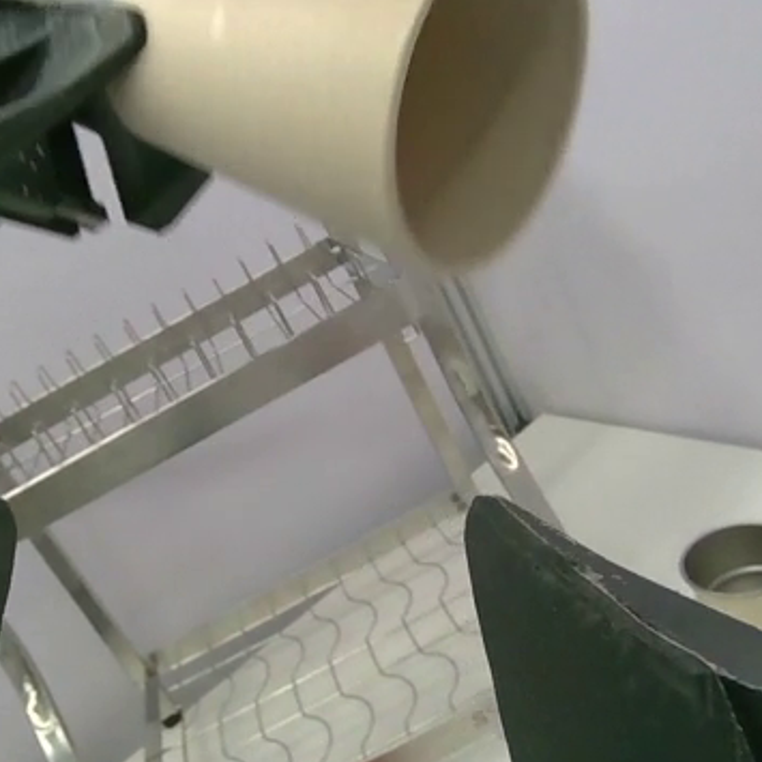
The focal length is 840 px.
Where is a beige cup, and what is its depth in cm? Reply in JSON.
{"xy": [381, 78], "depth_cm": 17.5}
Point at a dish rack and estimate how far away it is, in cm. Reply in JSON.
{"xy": [318, 707], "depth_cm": 71.4}
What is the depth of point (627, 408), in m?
0.92
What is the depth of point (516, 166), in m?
0.23
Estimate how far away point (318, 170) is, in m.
0.20
